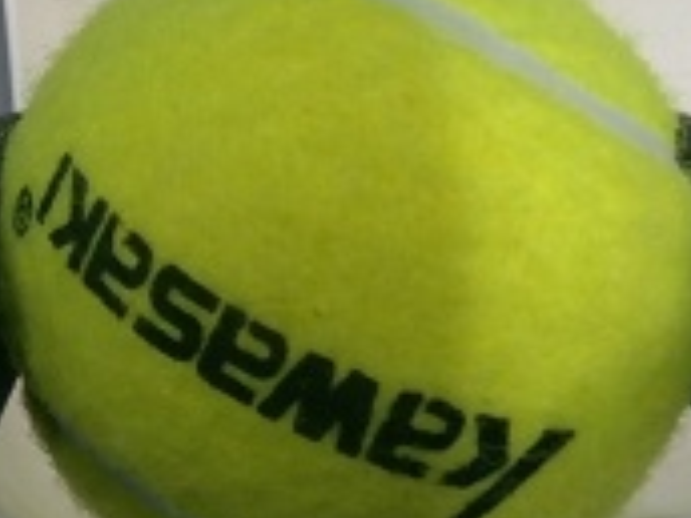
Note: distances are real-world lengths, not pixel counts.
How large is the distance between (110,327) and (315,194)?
0.067 ft

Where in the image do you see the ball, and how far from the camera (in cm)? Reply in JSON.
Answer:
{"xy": [351, 271], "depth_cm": 6.5}

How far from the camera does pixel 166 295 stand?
0.068 meters

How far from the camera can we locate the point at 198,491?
72mm

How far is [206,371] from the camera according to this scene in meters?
0.069

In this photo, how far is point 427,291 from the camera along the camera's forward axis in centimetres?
6.6

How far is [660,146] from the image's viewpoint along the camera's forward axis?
0.255 feet

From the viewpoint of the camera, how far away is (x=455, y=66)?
0.068 meters

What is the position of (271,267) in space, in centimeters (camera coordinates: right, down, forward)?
(-0.6, 0.1, 6.6)

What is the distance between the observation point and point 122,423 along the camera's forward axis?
0.237 feet

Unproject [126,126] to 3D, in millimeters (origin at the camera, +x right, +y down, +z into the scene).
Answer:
(-18, -11, 69)

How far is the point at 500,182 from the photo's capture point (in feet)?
0.221

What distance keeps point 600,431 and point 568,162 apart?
2.2 centimetres

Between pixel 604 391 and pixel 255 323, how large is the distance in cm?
2.8
